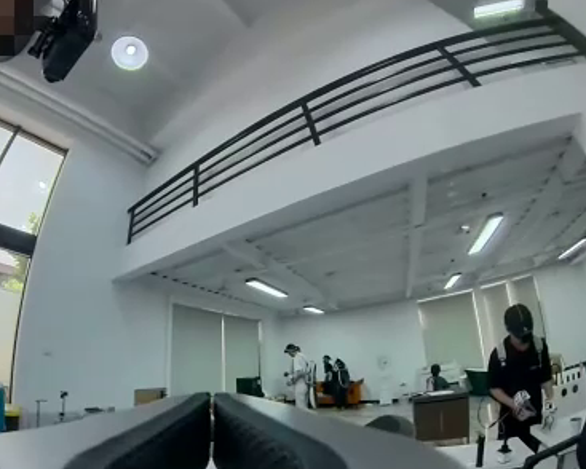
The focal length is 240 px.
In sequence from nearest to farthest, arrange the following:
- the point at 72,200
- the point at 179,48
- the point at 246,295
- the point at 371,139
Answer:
the point at 371,139, the point at 72,200, the point at 179,48, the point at 246,295

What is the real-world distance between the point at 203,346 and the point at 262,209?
352.0 centimetres

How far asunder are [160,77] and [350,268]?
4.53m

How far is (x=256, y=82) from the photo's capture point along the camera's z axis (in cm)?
310.6

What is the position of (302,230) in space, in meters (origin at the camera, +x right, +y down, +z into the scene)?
(0.109, -0.045, 2.794)

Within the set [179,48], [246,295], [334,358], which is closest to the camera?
[179,48]

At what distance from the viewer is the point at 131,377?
2577mm

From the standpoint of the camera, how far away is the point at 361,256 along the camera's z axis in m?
3.62

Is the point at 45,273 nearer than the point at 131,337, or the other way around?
the point at 45,273

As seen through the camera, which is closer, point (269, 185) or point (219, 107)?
point (269, 185)

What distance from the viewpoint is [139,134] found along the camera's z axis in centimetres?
379.7

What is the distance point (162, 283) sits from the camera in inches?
143.68

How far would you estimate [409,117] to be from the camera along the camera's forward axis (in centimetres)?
175.4

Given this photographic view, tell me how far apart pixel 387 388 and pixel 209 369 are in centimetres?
419.7

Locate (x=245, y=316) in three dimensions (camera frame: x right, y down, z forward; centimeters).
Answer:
(-109.5, 197.9, 553.1)

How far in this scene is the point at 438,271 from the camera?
4.65 metres

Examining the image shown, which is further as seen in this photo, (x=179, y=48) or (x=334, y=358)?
(x=334, y=358)

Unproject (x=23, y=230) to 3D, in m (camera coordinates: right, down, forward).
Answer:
(-3.442, -0.213, 1.920)

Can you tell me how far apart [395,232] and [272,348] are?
4.36 m

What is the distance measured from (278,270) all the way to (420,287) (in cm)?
357.5

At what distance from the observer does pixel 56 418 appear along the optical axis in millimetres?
1413

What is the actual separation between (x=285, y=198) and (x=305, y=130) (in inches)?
35.64

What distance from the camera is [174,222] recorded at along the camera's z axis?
2458 millimetres
